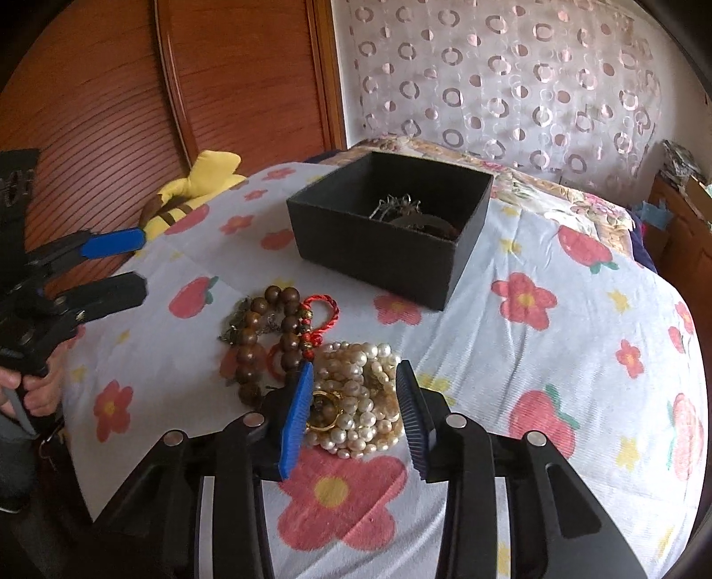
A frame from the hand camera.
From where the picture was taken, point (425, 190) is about 24.5 cm away.
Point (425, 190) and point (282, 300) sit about 17.0 cm from each other.
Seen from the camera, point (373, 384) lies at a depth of 13.2 cm.
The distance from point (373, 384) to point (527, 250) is 19.4 cm.
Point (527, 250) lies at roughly 21.5 cm from the camera.
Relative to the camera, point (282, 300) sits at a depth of 18.8 cm.
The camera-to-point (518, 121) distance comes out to 130.0 cm.
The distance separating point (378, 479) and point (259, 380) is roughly 8.9 cm.
